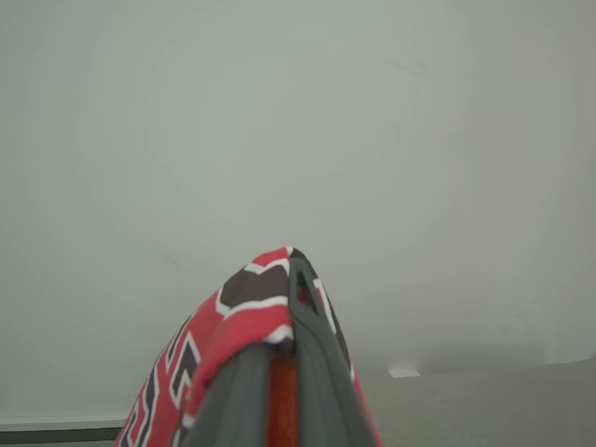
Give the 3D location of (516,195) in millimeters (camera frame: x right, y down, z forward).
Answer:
(457, -59, 641)

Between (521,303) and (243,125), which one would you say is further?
(521,303)

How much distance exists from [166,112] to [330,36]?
28.2cm

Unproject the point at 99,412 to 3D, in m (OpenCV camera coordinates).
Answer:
(-0.422, 0.401, 0.579)

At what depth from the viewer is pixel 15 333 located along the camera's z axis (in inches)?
19.66

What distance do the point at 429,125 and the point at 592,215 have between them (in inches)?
19.87

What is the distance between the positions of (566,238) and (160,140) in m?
0.895

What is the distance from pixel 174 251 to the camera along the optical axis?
20.73 inches

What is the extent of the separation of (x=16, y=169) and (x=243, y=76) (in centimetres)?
37.7

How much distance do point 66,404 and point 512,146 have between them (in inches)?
41.08

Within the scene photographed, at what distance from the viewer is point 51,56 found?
417 millimetres

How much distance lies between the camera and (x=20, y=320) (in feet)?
1.626

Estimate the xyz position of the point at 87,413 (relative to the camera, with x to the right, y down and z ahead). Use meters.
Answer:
(-0.445, 0.401, 0.574)

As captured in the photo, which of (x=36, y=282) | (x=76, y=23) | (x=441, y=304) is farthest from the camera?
(x=441, y=304)

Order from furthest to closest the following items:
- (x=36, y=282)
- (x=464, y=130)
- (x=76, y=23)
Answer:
(x=464, y=130)
(x=36, y=282)
(x=76, y=23)

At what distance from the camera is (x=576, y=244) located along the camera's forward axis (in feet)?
2.353

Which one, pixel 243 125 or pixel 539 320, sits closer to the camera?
pixel 243 125

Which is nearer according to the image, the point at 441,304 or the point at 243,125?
the point at 243,125

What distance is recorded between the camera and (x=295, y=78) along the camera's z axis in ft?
1.628

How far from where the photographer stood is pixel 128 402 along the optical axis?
1.919 ft

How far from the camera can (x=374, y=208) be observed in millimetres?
586

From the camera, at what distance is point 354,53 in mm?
504

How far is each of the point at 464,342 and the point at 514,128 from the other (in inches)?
19.63
